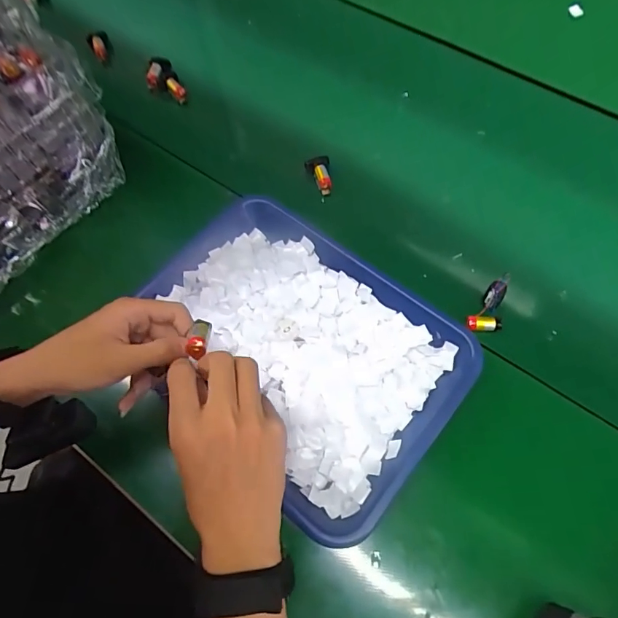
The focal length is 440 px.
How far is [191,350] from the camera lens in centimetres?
33.8

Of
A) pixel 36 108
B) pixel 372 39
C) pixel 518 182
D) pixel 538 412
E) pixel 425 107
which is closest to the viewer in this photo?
pixel 36 108

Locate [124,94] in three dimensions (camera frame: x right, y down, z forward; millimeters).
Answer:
(-483, -561, 1146)

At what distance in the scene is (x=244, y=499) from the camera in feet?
0.902

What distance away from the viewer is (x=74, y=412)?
1.218ft

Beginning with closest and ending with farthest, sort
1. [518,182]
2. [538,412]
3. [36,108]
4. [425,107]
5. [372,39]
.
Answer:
1. [36,108]
2. [538,412]
3. [518,182]
4. [372,39]
5. [425,107]

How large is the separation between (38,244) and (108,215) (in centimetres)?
9.1

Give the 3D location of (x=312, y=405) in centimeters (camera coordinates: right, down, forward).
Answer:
(0.3, 9.7, 44.2)

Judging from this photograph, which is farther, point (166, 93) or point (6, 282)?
point (166, 93)

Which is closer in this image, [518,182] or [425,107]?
[518,182]

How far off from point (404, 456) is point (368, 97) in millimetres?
720

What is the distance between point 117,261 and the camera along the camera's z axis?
1.891 feet

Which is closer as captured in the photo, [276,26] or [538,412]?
[538,412]

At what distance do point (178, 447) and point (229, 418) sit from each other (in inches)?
1.38

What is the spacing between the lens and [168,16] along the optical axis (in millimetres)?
878

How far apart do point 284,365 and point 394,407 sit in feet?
0.397

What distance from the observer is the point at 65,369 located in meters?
0.325

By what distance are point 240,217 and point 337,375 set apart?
229 millimetres

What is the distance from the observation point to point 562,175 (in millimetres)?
608

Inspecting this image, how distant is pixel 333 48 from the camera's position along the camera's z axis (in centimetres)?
79.3

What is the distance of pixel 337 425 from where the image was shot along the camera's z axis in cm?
43.5

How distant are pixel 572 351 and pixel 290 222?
0.364 metres

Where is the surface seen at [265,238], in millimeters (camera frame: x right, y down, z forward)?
(-53, -86, 538)
